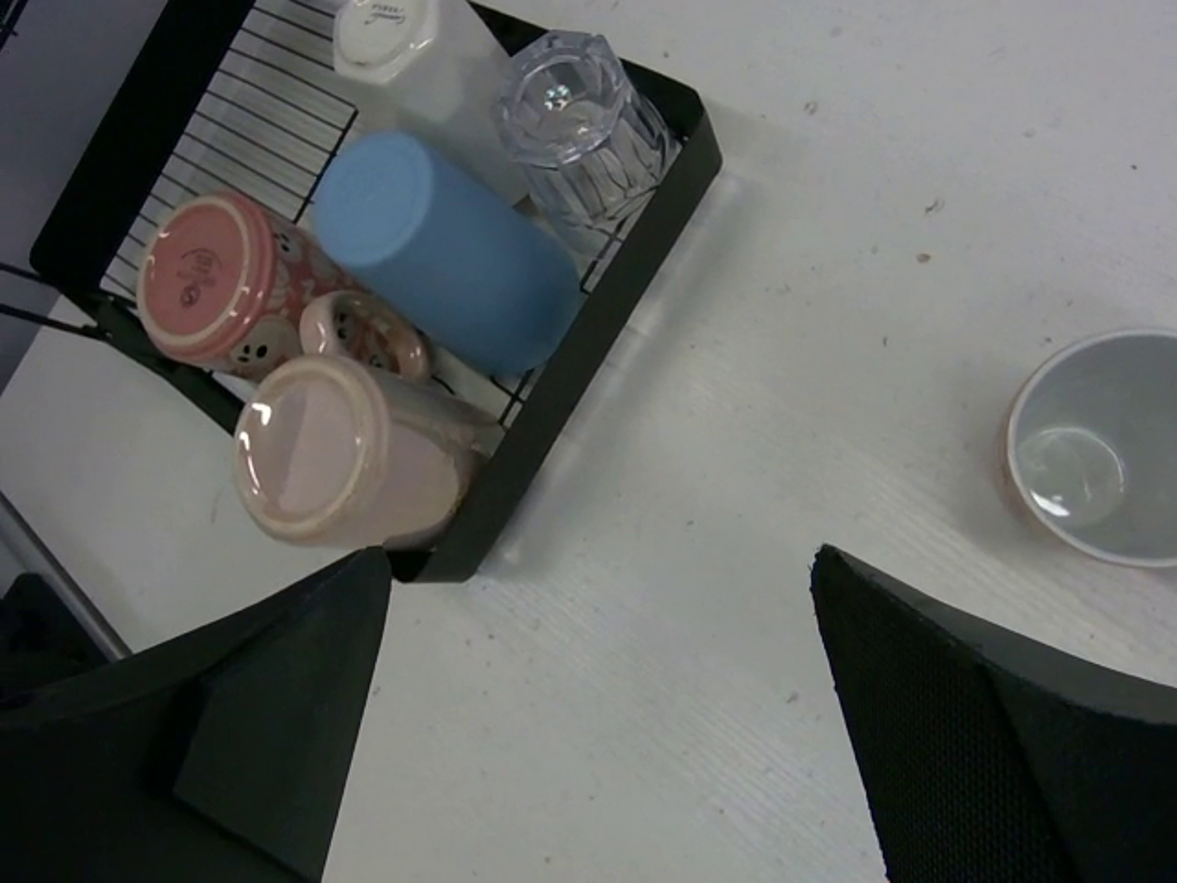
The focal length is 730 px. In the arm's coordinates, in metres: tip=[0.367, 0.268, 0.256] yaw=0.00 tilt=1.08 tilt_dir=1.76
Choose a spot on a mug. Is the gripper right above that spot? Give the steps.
Mug: at (1095, 447)
Spot straight below the gripper: (758, 563)
Offset right in the image ≈ 0.155 m
Offset up in the image ≈ 0.050 m
Image right, in the arm's axes = (cos(yaw), sin(yaw)) = (cos(0.00), sin(0.00)) = (1.000, 0.000)
Image up, in the arm's axes = (-sin(yaw), cos(yaw)) = (0.000, 1.000)
Move = offset right * image right + offset up * image up = 0.155 * (1.000, 0.000) + 0.050 * (0.000, 1.000) = (0.155, 0.050) m
Goal = tip + move = (0.367, 0.268) + (0.155, 0.050) = (0.522, 0.318) m
Length of the move = sqrt(0.155^2 + 0.050^2) = 0.163 m
Lined up (within 0.02 m)? 0.163 >= 0.02, so no
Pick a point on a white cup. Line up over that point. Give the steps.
White cup: at (396, 37)
Spot straight below the gripper: (758, 563)
Offset right in the image ≈ -0.133 m
Offset up in the image ≈ 0.234 m
Image right, in the arm's axes = (cos(yaw), sin(yaw)) = (cos(0.00), sin(0.00)) = (1.000, 0.000)
Image up, in the arm's axes = (-sin(yaw), cos(yaw)) = (0.000, 1.000)
Move = offset right * image right + offset up * image up = -0.133 * (1.000, 0.000) + 0.234 * (0.000, 1.000) = (-0.133, 0.234) m
Goal = tip + move = (0.367, 0.268) + (-0.133, 0.234) = (0.234, 0.502) m
Length of the move = sqrt((-0.133)^2 + 0.234^2) = 0.269 m
Lined up to begin with (within 0.02 m)? 0.269 >= 0.02, so no
